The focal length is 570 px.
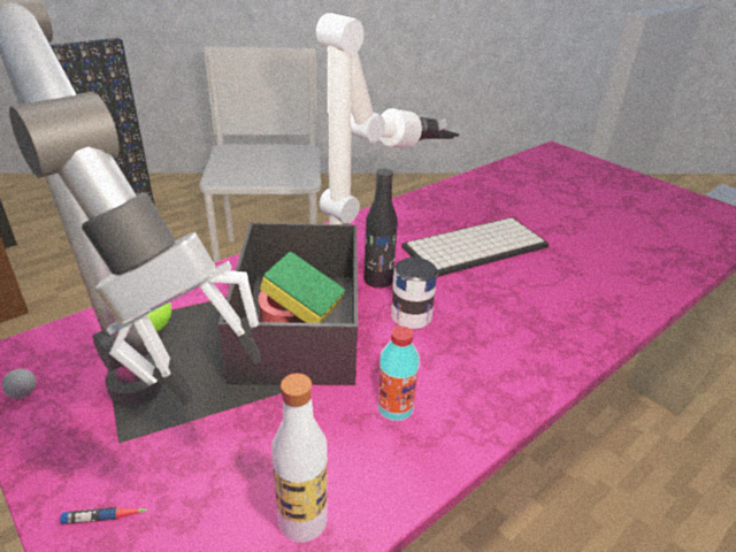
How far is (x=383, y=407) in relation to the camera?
0.830 meters

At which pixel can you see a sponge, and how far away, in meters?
(301, 289), 0.882 meters

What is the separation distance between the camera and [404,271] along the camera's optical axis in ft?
3.151

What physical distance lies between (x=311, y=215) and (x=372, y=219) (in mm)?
1135

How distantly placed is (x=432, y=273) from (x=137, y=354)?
53.9 cm

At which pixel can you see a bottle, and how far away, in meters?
(381, 234), 1.039 meters

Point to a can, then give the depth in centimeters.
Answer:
[414, 292], 95.9 centimeters

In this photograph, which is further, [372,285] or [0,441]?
[372,285]

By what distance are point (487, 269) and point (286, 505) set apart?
691 mm

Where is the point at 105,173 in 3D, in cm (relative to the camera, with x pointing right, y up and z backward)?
(-22.1, 8.7, -47.8)

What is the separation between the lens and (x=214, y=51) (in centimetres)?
215.0

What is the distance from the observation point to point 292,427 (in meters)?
0.582

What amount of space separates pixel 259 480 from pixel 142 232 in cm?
40.1

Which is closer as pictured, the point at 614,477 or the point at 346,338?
the point at 346,338

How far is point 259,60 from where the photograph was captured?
7.159 ft

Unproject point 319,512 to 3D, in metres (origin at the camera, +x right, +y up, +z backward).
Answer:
(-0.056, -0.273, -0.657)

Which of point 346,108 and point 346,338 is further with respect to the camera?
point 346,108

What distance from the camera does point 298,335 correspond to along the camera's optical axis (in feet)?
2.715

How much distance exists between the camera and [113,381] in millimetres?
830

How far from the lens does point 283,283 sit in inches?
34.55
